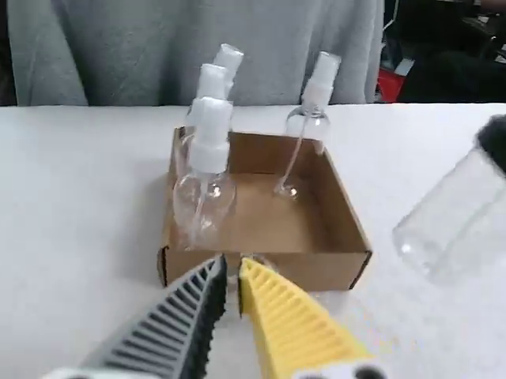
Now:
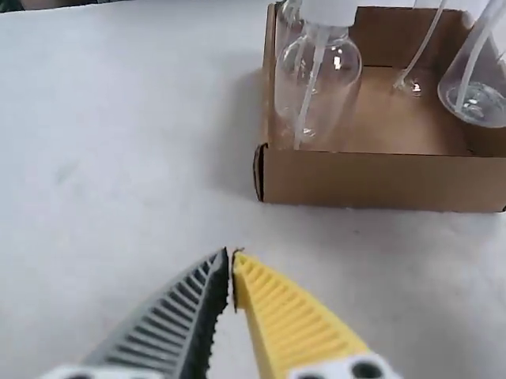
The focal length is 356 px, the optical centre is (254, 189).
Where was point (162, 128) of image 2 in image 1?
[74, 228]
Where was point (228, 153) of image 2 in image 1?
[136, 250]
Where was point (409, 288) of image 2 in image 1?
hidden
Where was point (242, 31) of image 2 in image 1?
[152, 139]
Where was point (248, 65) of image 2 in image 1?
[156, 170]
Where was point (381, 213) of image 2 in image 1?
hidden
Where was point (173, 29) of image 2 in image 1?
[88, 135]
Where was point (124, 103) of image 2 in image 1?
[37, 205]
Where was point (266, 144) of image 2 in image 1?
[167, 247]
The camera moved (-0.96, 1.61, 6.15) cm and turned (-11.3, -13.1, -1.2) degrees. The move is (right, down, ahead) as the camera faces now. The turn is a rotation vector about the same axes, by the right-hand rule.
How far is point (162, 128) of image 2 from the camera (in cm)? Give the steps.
Match in image 1: (74, 228)
Lens distortion: small
Without the rotation = (74, 228) rotated by (11.3, 13.1, 1.2) degrees = (167, 154)
Disparity in y = 154 - 128 = 26 px
Pixels from centre = 154 - 189 = -35 px
Depth = (focal length * move down - pixels from centre * move ahead) / disparity = (356 * 1.61 - (-35) * 6.15) / 26 = (573.16 - (-215.25)) / 26 = 788.41 / 26 = 30.3 cm
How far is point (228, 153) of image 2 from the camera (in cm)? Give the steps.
Match in image 1: (136, 250)
Lens distortion: small
Without the rotation = (136, 250) rotated by (11.3, 13.1, 1.2) degrees = (222, 176)
Disparity in y = 176 - 153 = 23 px
Pixels from centre = 176 - 189 = -13 px
Depth = (focal length * move down - pixels from centre * move ahead) / disparity = (356 * 1.61 - (-13) * 6.15) / 23 = (573.16 - (-79.95)) / 23 = 653.11 / 23 = 28.4 cm
